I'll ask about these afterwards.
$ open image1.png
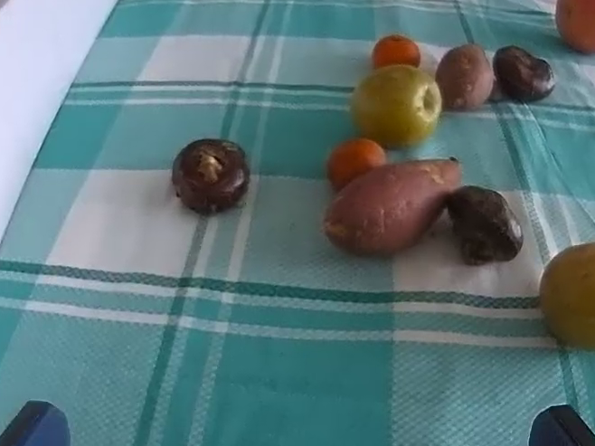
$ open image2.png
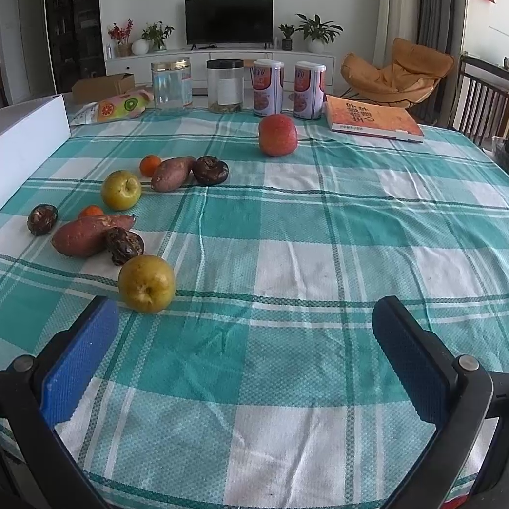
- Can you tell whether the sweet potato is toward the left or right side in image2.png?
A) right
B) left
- B) left
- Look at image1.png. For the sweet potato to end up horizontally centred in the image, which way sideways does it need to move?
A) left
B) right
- A) left
